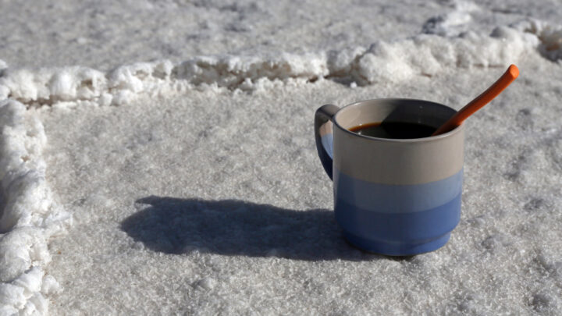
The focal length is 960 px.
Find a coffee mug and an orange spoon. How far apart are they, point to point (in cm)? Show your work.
Coffee mug: pixel (393, 175), depth ≈ 61.5 cm
Orange spoon: pixel (480, 101), depth ≈ 61.0 cm
Gap in the image plane ≈ 7.2 cm
Depth gap = 61.5 - 61.0 = 0.5 cm
Straight-line distance = √(gap in the image plane² + depth gap²) = √(7.2² + 0.5²) = 7.2 cm
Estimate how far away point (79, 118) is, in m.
0.88
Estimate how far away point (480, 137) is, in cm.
83.8
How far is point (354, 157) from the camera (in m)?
0.62
